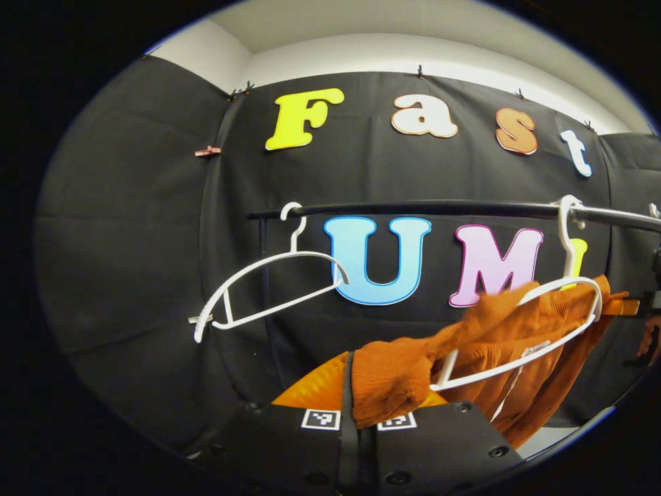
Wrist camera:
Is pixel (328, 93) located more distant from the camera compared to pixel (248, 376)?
no

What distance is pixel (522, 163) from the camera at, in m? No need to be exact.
about 0.53 metres

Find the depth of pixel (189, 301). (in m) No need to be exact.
about 0.72 metres

